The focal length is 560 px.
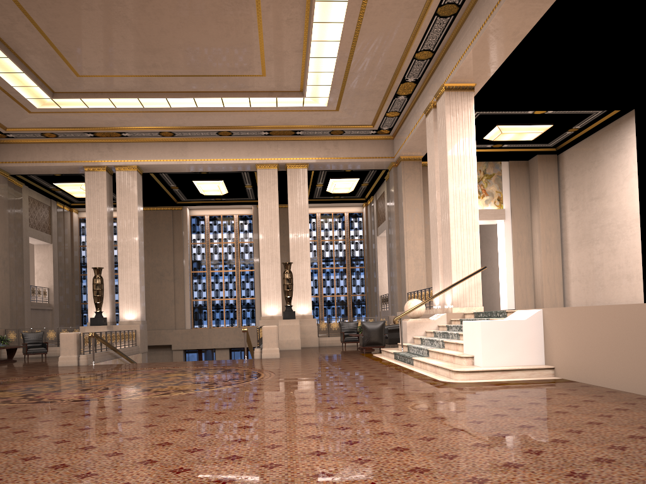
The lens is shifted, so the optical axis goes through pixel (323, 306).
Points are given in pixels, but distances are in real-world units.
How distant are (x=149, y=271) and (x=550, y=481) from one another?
79.8ft

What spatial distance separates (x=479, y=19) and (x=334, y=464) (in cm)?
1036

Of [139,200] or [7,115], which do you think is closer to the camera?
[7,115]

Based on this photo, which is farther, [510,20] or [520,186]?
[520,186]

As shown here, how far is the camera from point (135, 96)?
15.6m

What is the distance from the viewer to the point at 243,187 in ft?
75.5

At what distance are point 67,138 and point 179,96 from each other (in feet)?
17.3

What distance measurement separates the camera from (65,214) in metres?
24.7

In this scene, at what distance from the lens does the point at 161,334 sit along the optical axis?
82.1ft

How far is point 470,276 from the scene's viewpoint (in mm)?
12305

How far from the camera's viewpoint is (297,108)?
1672 cm

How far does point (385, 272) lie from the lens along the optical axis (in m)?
24.2

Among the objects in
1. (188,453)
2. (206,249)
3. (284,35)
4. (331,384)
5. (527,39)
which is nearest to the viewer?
(188,453)

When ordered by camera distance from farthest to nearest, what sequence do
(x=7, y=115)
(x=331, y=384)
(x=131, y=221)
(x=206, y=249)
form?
(x=206, y=249) > (x=131, y=221) > (x=7, y=115) > (x=331, y=384)

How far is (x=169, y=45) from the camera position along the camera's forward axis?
13.0 m

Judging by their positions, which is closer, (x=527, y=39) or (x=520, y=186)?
(x=527, y=39)

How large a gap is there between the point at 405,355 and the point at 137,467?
7.84 m

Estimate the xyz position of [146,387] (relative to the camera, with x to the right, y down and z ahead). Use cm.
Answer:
(-263, 122, 829)

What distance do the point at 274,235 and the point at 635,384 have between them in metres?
14.5

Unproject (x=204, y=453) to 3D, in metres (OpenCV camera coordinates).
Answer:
(-0.83, 1.04, 3.89)

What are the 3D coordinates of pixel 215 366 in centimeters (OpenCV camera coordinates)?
(-227, 129, 1175)

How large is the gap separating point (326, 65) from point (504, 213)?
29.2ft

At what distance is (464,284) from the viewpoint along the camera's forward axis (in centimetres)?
1297
